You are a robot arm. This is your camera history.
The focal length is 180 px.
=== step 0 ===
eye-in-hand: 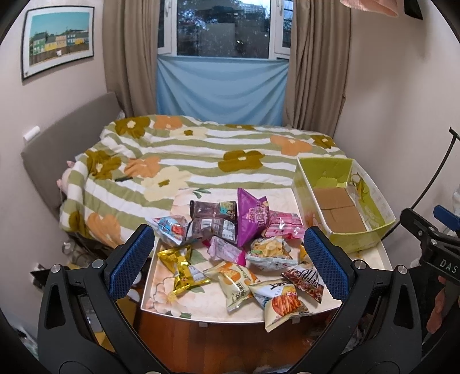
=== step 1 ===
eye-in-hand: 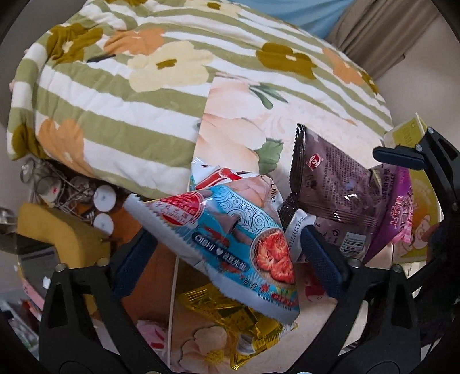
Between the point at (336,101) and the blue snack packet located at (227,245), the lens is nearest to the blue snack packet located at (227,245).
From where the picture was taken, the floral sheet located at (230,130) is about 20.3 centimeters away.
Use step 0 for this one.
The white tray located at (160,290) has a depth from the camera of 32.6 centimeters.
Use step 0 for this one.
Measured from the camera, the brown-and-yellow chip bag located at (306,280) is 30.6 centimeters away.
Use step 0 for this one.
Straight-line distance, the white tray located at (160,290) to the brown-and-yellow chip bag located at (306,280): 32.6 centimeters.
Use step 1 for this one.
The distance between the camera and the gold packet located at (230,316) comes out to 10.5 centimeters.
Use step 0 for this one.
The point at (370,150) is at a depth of 98.5 centimeters.
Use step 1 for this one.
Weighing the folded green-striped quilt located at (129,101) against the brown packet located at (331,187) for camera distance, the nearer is the brown packet.
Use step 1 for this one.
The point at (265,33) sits 59.2 centimeters from the camera.
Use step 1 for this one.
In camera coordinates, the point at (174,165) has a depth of 39.1 centimeters.
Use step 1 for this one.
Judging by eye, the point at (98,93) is 36.2 centimeters from the camera.
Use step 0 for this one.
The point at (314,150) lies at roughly 116.2 centimeters from the camera.
